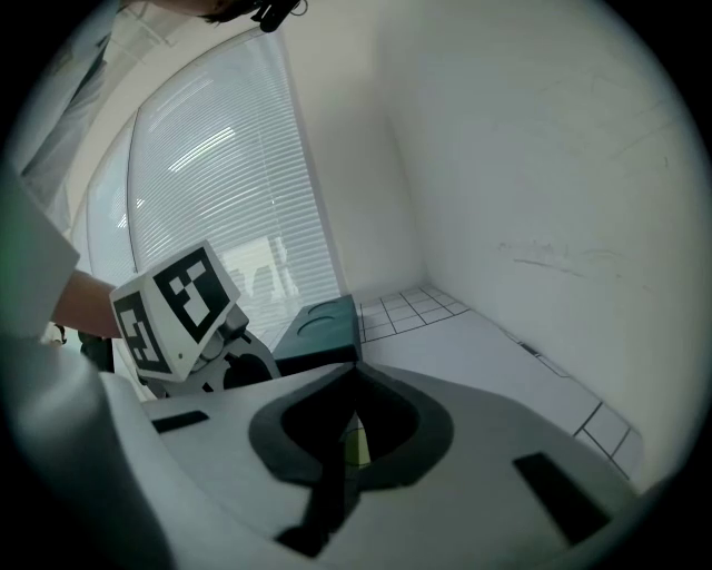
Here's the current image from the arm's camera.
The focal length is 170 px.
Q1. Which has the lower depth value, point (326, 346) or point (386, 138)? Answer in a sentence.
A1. That's point (326, 346).

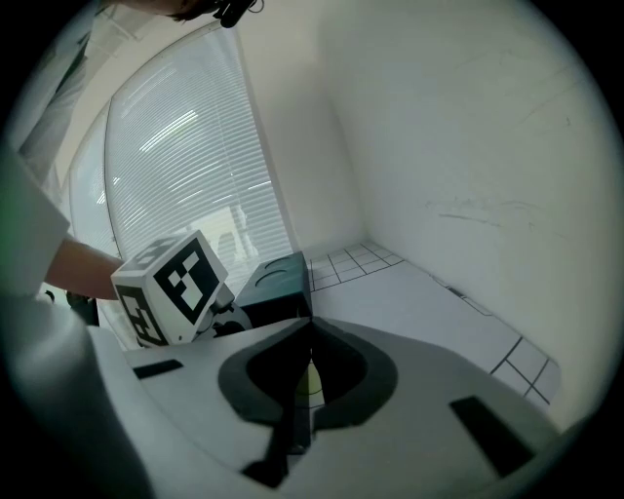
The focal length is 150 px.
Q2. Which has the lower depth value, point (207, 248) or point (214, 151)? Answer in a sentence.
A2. That's point (207, 248).

